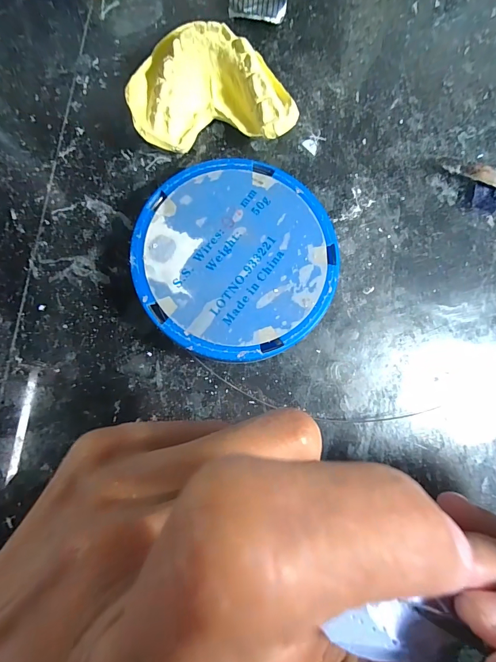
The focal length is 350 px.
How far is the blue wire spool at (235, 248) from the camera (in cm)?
14.3
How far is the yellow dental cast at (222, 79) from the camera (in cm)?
14.4
